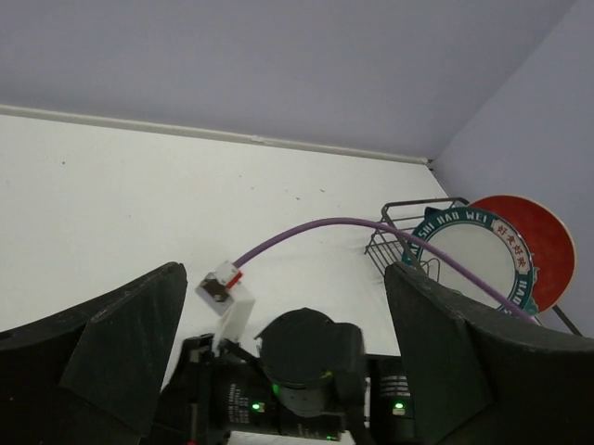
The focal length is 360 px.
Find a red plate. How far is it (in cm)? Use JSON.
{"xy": [548, 236], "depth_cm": 57.5}
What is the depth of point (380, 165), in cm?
88.6
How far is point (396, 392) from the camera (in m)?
0.278
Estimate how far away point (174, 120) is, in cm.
66.3
